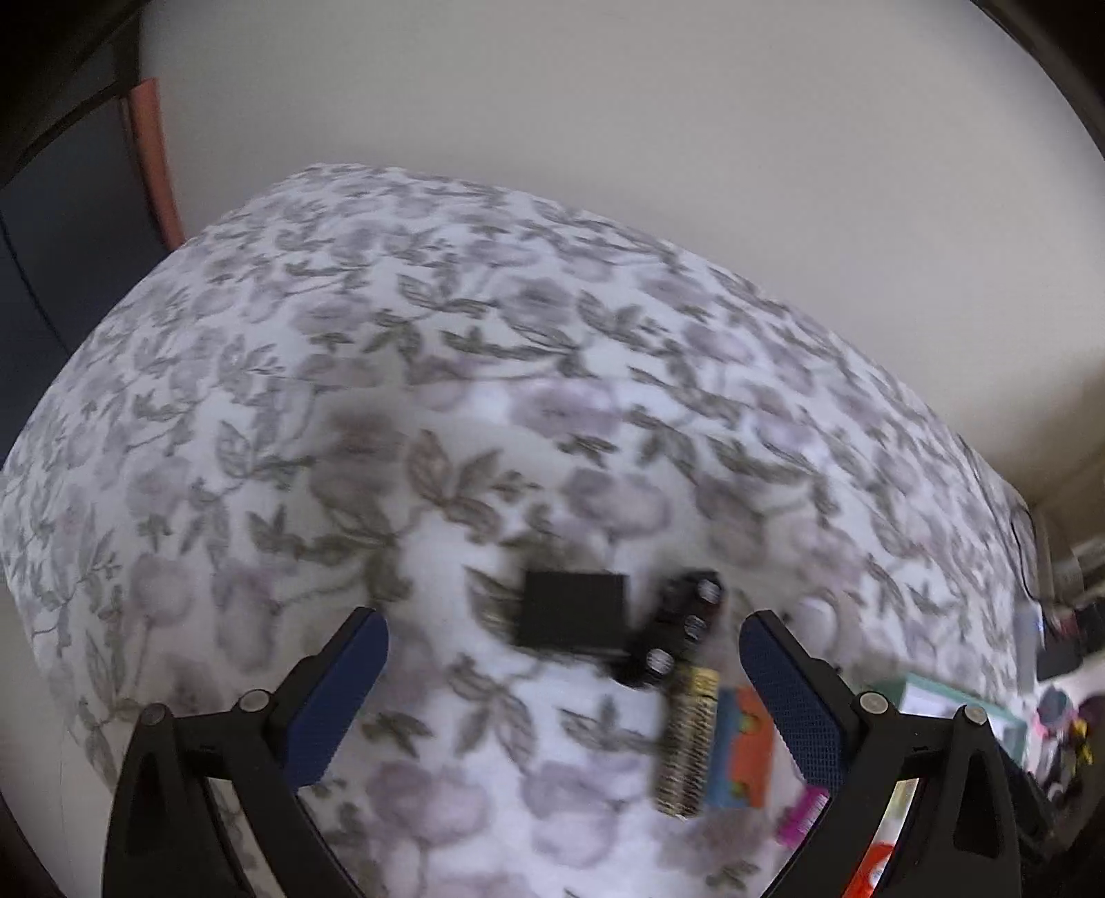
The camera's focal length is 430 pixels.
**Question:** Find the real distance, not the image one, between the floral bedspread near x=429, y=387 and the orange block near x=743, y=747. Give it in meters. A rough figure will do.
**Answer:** 0.28

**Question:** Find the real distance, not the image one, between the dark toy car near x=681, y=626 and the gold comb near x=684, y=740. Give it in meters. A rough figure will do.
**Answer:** 0.06

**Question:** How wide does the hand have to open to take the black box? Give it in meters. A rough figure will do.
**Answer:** 0.05

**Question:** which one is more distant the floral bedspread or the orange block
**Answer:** floral bedspread

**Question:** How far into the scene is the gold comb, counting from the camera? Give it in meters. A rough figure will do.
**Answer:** 0.17

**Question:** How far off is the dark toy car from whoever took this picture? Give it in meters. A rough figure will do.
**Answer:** 0.19

